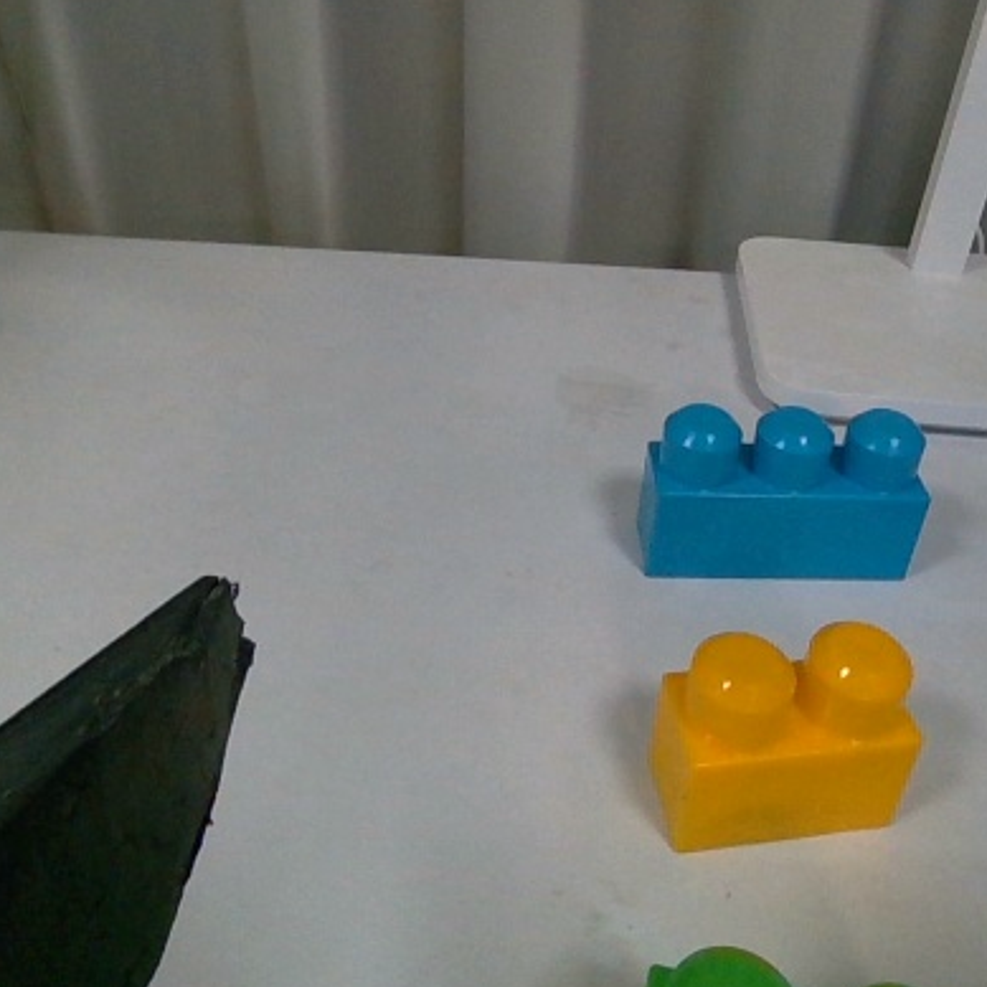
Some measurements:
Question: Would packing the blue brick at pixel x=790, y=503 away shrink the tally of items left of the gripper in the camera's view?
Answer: no

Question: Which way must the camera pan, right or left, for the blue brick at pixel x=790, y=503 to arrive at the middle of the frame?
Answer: right

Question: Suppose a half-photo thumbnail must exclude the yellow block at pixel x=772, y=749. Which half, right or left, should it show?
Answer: left

